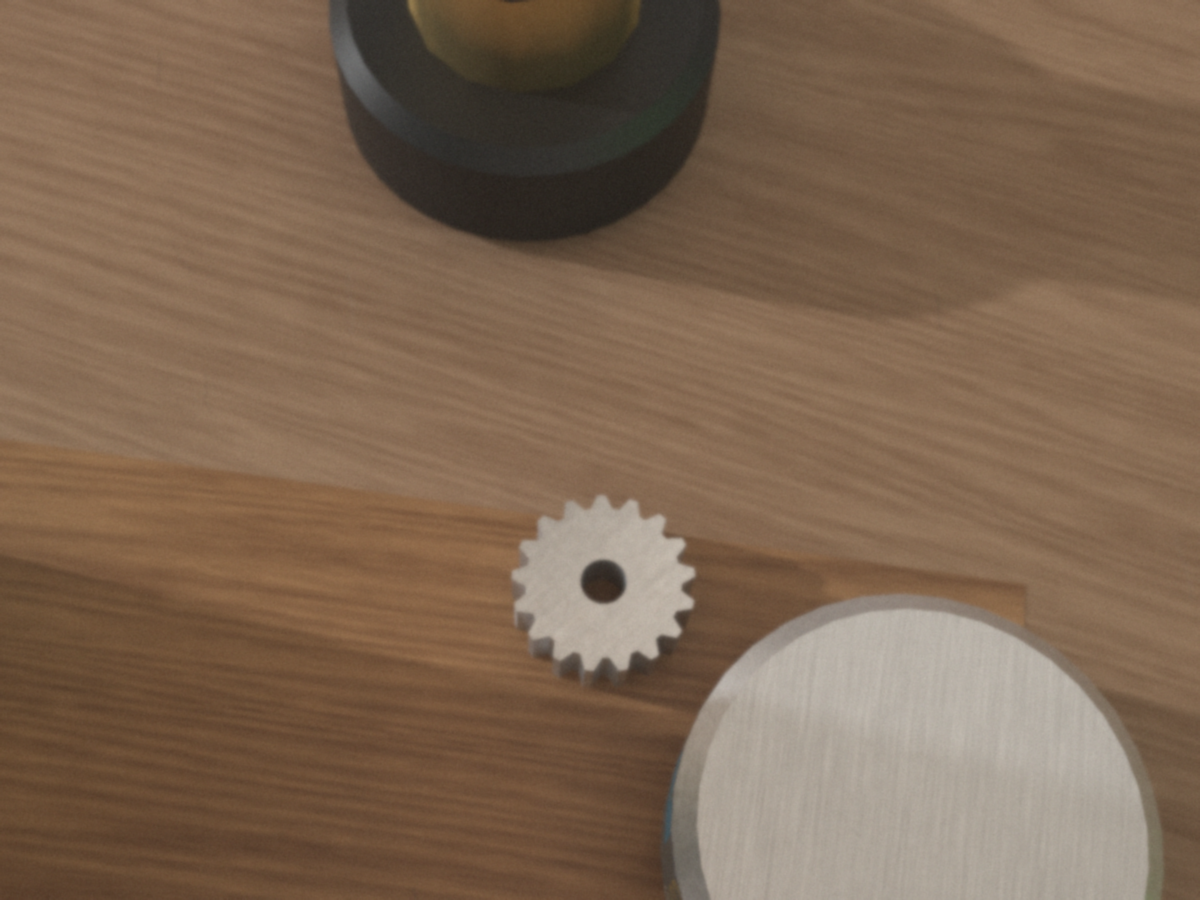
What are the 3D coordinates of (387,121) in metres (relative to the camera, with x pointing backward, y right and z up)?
(-0.333, -0.043, 0.066)

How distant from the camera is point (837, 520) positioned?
33.8 cm

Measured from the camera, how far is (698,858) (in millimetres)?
278

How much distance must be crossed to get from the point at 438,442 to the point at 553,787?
7.5 cm

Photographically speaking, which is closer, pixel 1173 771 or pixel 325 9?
pixel 1173 771

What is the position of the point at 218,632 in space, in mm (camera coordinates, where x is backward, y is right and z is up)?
(-325, -75, -36)

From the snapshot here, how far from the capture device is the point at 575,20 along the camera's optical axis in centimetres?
31.4

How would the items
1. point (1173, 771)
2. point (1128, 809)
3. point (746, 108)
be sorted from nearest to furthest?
point (1128, 809) < point (1173, 771) < point (746, 108)

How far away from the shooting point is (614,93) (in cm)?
33.3

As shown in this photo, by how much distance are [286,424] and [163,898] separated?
97mm

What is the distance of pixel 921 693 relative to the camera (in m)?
0.290

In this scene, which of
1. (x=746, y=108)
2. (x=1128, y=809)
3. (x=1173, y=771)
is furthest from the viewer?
(x=746, y=108)

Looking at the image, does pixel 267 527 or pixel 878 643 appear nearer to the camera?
pixel 878 643

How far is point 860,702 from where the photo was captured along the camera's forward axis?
11.36 inches

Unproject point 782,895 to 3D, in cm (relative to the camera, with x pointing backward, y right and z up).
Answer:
(-27.6, 3.0, -7.4)

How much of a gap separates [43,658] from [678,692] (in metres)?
0.124

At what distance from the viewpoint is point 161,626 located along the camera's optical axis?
325 mm

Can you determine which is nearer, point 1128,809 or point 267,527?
point 1128,809

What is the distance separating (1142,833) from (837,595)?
0.251ft

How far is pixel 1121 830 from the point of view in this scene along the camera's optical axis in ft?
0.925

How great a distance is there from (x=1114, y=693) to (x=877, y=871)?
77 millimetres

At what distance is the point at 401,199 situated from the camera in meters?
0.358
